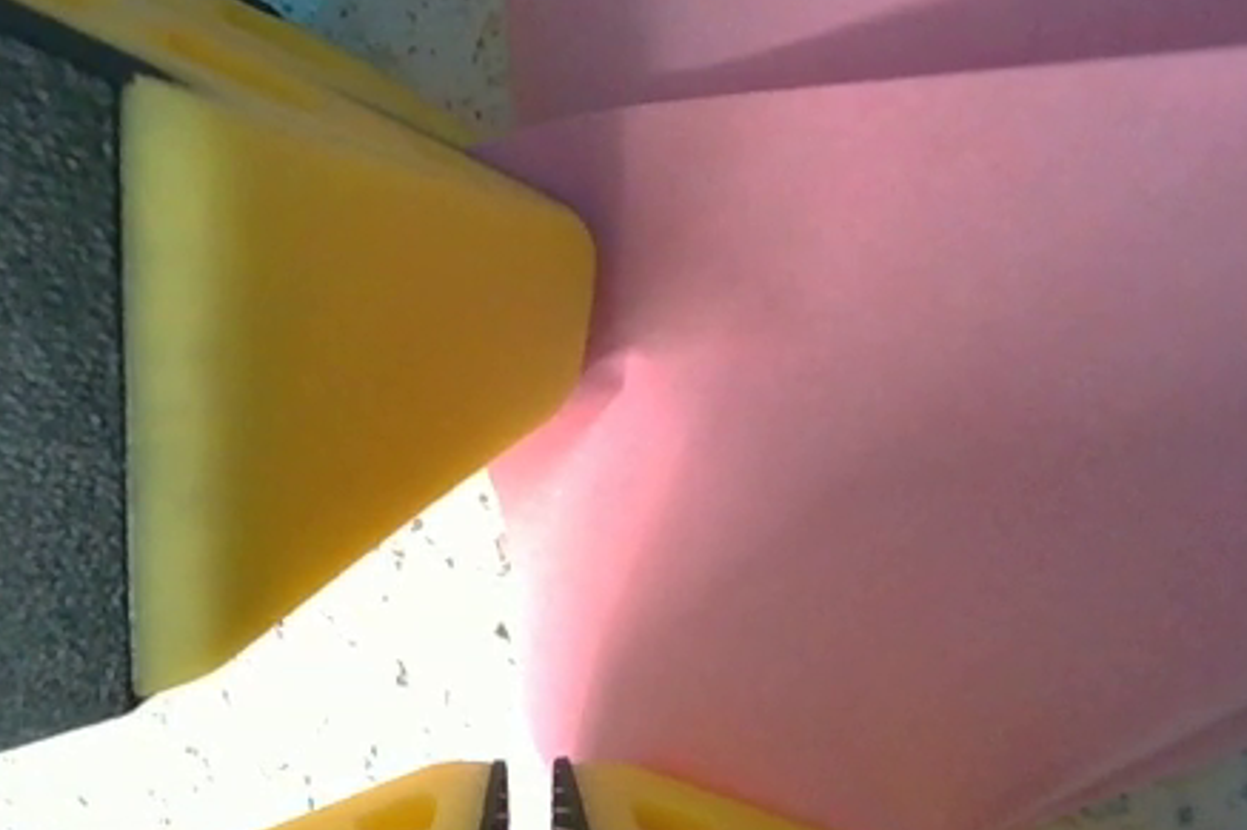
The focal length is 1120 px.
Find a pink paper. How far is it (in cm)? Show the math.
Location: (971, 486)
Edges: (944, 78), (1016, 822)
Size in the image = sqrt((1016 - 944)**2 + (822 - 78)**2) = 747 px
Actual size ~ 5.0 cm
Depth = focal length * actual size / size in the image = 1120 * 5.0 / 747 = 7.5 cm
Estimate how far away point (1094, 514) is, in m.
0.068
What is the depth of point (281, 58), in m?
0.079
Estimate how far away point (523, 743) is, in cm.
11.4
